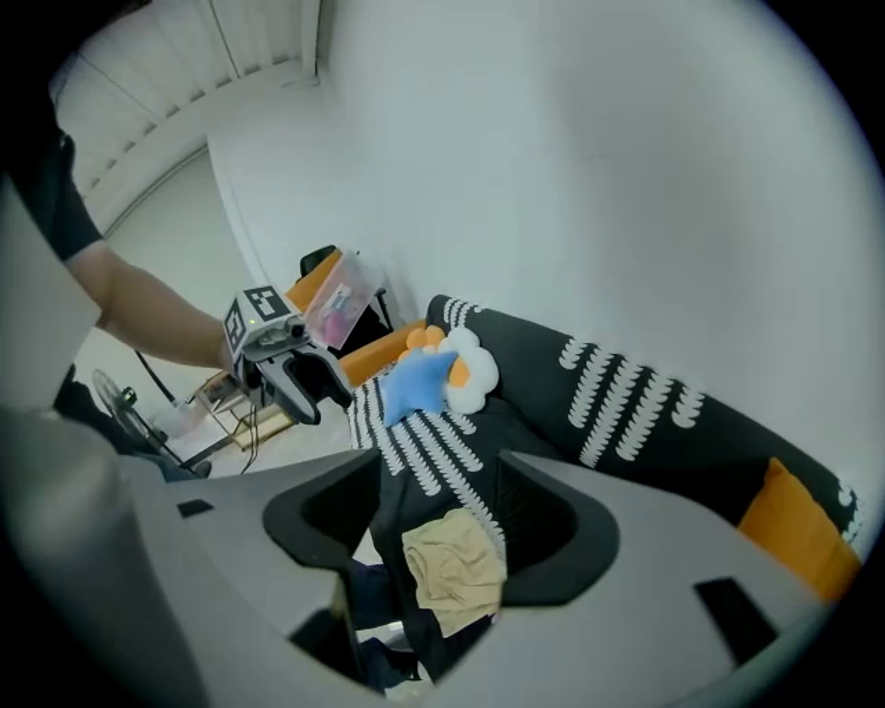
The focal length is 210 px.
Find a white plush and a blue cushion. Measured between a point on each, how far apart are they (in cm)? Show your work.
White plush: pixel (468, 398), depth ~ 71.6 cm
Blue cushion: pixel (416, 382), depth ~ 73.2 cm
Gap across the image ~ 18.9 cm
Depth gap = 73.2 - 71.6 = 1.6 cm
Total distance = sqrt(gap across the image**2 + depth gap**2) = sqrt(18.9**2 + 1.6**2) = 19.0 cm
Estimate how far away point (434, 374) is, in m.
0.761
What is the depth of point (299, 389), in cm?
20.9
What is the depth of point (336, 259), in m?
1.330
